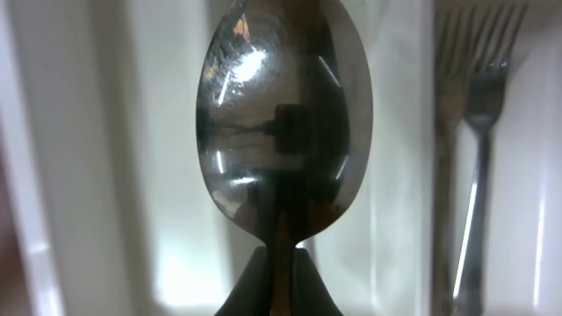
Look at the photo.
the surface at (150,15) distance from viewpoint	18.2 cm
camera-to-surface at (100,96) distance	18.9 cm
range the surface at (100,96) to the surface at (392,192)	20.4 cm
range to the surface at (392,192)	18.5 cm
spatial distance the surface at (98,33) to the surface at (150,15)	3.6 cm
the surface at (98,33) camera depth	18.4 cm
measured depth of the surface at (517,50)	16.8 cm
